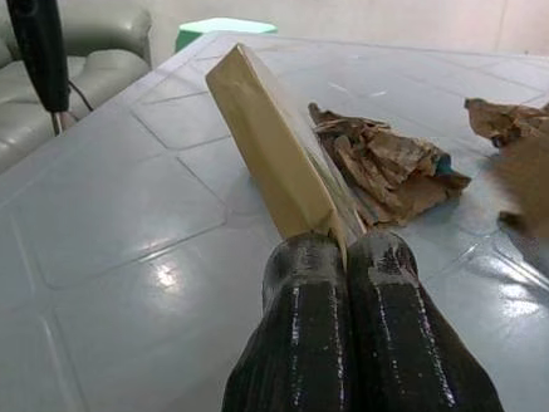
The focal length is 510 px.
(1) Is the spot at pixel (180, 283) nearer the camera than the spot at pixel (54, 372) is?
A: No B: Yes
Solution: A: No
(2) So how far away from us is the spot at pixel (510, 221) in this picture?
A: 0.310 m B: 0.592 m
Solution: A: 0.310 m
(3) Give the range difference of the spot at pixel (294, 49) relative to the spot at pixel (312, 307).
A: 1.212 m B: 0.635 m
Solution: B: 0.635 m
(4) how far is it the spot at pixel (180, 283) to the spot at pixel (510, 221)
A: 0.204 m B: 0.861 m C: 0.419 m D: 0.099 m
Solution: A: 0.204 m
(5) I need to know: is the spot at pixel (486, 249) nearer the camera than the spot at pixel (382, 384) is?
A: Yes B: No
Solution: B: No
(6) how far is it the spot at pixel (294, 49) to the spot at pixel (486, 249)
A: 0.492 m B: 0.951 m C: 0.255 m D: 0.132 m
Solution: A: 0.492 m
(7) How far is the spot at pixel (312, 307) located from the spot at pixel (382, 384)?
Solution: 0.014 m.
